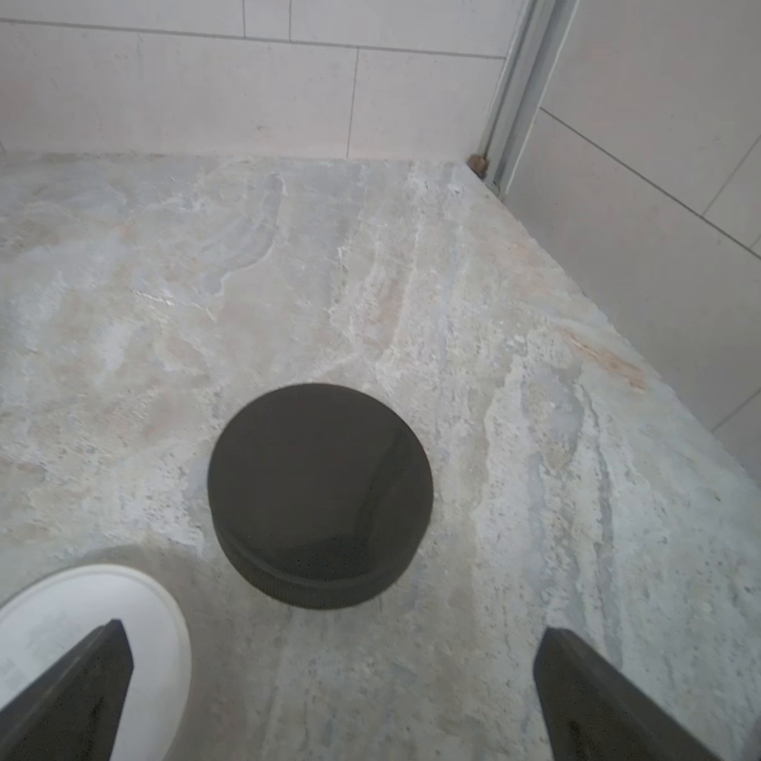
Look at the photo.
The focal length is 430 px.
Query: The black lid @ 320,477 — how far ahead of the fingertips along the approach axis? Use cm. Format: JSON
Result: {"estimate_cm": 7.2}
